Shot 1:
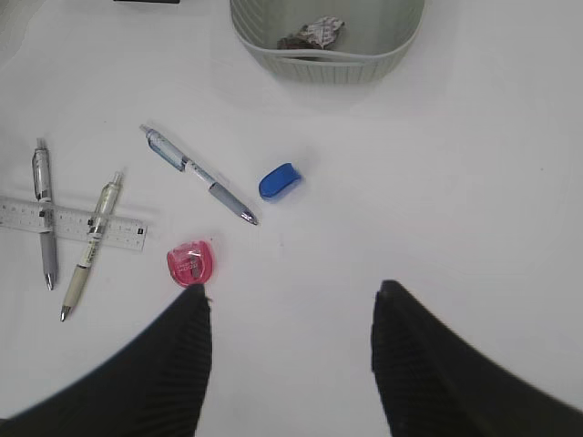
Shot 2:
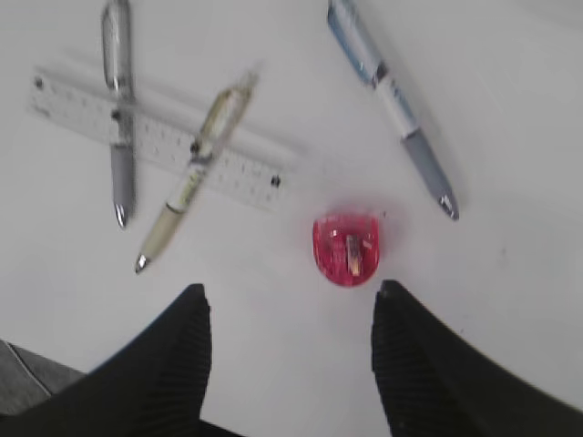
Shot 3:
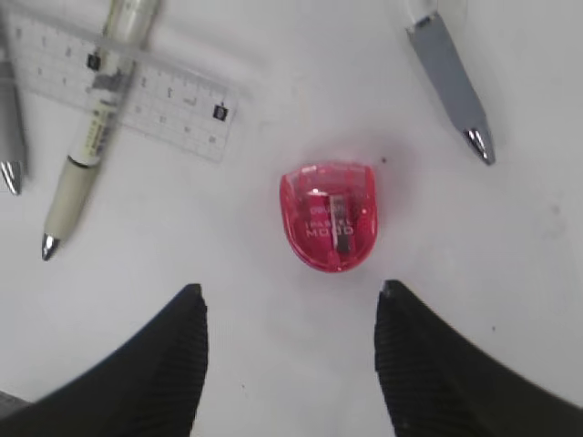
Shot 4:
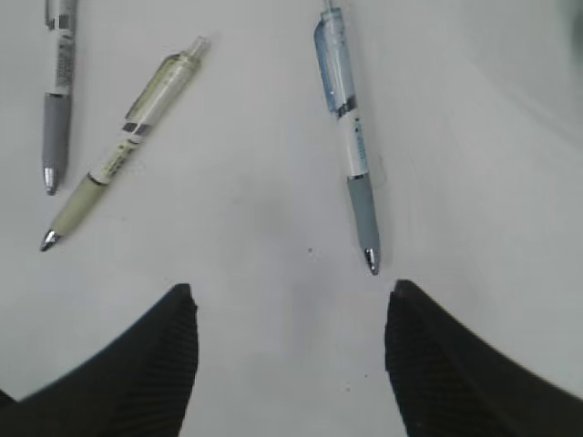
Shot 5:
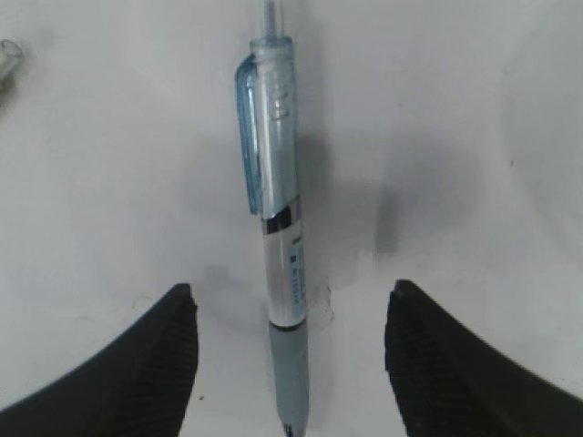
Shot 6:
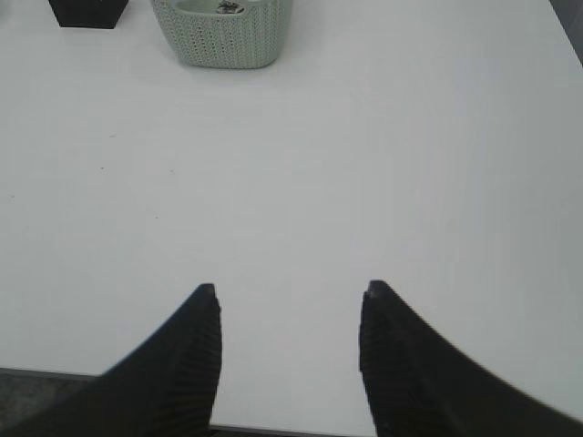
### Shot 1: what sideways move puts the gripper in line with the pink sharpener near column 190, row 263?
8.5 cm to the left

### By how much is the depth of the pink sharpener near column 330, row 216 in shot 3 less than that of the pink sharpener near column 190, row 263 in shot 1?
23.9 cm

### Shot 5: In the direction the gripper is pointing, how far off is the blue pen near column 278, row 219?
1.3 cm

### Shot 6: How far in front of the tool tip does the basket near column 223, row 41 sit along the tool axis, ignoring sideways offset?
41.5 cm

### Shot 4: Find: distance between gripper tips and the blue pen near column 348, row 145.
12.7 cm

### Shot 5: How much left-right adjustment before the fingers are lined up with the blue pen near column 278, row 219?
0.3 cm to the left

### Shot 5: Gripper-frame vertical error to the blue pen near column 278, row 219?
1.6 cm up

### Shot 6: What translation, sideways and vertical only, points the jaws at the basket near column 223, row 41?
6.3 cm to the left, 3.0 cm up

